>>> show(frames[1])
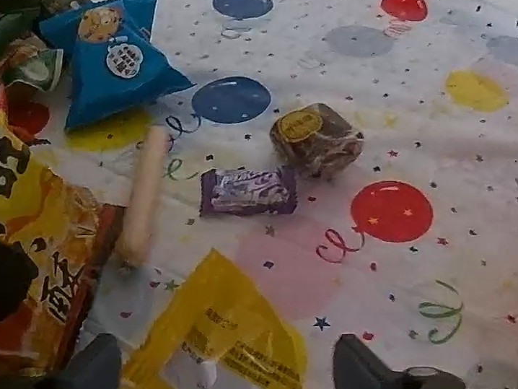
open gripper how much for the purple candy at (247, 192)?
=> 2.0 centimeters.
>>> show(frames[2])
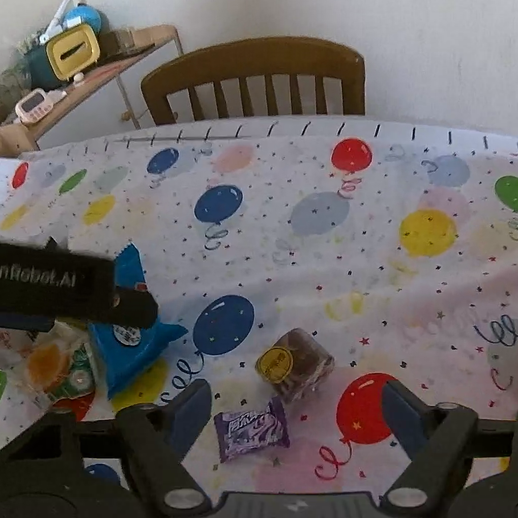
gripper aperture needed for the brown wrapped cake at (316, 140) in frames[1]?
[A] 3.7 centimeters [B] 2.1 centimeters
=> [A]
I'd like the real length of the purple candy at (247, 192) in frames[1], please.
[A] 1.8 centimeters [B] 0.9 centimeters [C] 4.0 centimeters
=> [C]
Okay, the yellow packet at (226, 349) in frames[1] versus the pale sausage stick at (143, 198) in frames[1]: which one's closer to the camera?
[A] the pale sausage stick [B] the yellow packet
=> [B]
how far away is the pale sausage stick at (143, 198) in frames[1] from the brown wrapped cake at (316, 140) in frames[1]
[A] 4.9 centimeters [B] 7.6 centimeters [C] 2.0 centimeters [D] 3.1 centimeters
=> [B]
